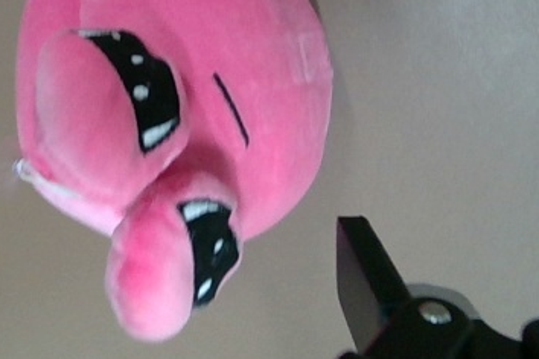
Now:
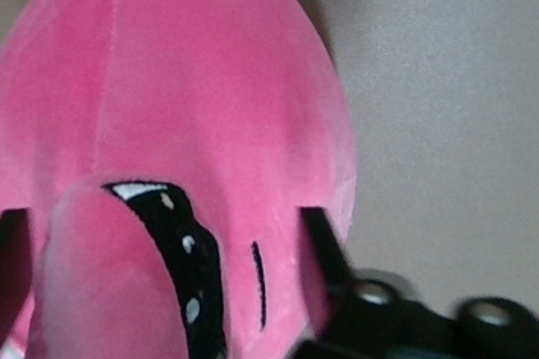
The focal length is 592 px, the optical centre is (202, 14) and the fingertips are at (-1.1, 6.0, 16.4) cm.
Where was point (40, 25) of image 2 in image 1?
out of view
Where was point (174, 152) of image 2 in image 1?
[130, 17]
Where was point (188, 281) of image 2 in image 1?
[135, 76]
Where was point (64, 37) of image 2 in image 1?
out of view
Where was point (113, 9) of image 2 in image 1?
out of view
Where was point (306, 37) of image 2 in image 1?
out of view
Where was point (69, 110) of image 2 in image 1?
[62, 18]
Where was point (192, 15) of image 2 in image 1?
out of view
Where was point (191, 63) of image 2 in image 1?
out of view
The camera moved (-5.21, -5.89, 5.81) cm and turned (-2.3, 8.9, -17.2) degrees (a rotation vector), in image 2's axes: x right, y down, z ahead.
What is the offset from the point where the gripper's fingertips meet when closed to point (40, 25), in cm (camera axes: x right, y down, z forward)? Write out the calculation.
Match in image 1: out of view, so can't triangulate
Depth ≈ 20.2 cm
Right of the camera = (x - centre x) * depth / focal length = (40 - 202) * 20.2 / 592 = -5.5 cm
Down from the camera = (y - centre y) * depth / focal length = (25 - 14) * 20.2 / 592 = 0.4 cm
From the fingertips = (right, down, depth) - fingertips = (-5.5, 0.4, 20.2) - (-1.1, 6.0, 16.4) = (-4.4, -5.6, 3.8) cm
Is that point where the fingertips would close? no
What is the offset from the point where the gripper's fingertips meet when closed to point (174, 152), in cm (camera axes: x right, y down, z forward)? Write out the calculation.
Match in image 1: (130, 17)
Lens distortion: small
With the camera's turn undone = (130, 17) rotated by (2.3, -8.9, 17.2) degrees = (41, -43)
Disparity in y = -43 - 152 = -195 px
Pixels from centre = -43 - 14 = -57 px
Depth = (focal length * move down - pixels from centre * move ahead) / disparity = (592 * (-5.89) - (-57) * 5.81) / (-195) = (-3486.88 - (-331.17)) / (-195) = -3155.71 / (-195) = 16.2 cm
Right of the camera = (x - centre x) * depth / focal length = (174 - 202) * 16.2 / 592 = -0.8 cm
Down from the camera = (y - centre y) * depth / focal length = (152 - 14) * 16.2 / 592 = 3.8 cm
From the fingertips = (right, down, depth) - fingertips = (-0.8, 3.8, 16.2) - (-1.1, 6.0, 16.4) = (0.3, -2.2, -0.2) cm
Is that point where the fingertips would close? no
